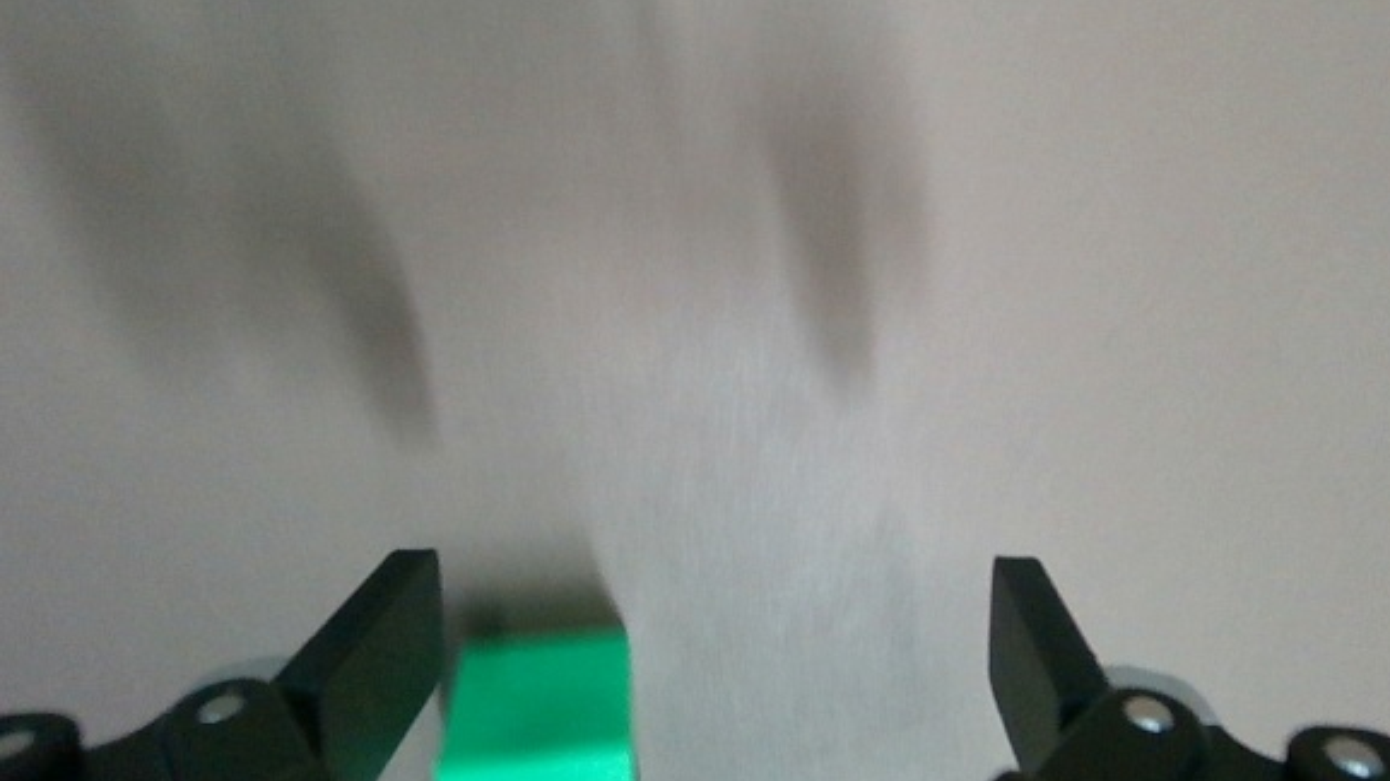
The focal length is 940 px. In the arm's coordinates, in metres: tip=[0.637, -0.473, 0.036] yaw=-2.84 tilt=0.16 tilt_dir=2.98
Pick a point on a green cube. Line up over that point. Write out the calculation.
Green cube: pixel (536, 733)
Where the gripper would land: (705, 524)
Error right in the image: about -0.035 m
Error up in the image: about -0.027 m
Image right, in the arm's axes = (cos(yaw), sin(yaw)) = (cos(-2.84), sin(-2.84)) = (-0.955, -0.297)
Image up, in the arm's axes = (-sin(yaw), cos(yaw)) = (0.297, -0.955)
Move = error right * image right + error up * image up = -0.035 * (-0.955, -0.297) + (-0.027) * (0.297, -0.955) = (0.025, 0.036) m
Target = tip + move = (0.637, -0.473) + (0.025, 0.036) = (0.662, -0.437) m
Distance to move = sqrt(0.025^2 + 0.036^2) = 0.044 m
Lined up already (within 0.02 m)? 0.044 >= 0.02, so no
